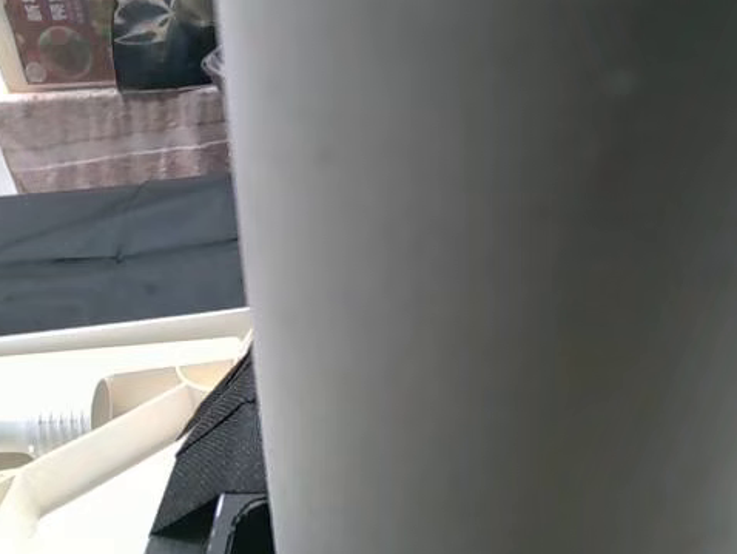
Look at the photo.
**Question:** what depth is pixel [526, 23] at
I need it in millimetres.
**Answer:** Looks like 36 mm.

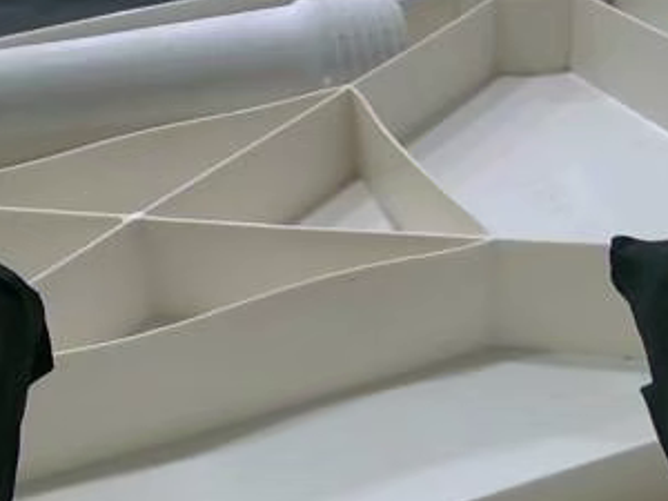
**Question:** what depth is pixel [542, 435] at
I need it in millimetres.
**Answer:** Looks like 202 mm.

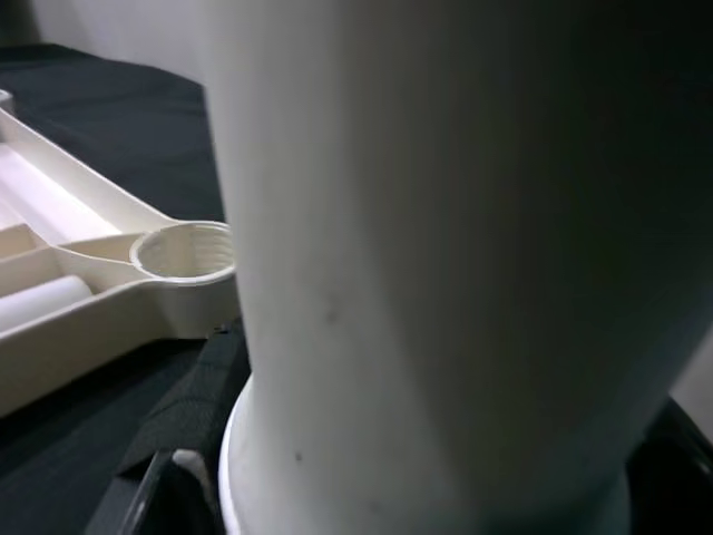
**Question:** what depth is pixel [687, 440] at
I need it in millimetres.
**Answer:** Looks like 60 mm.

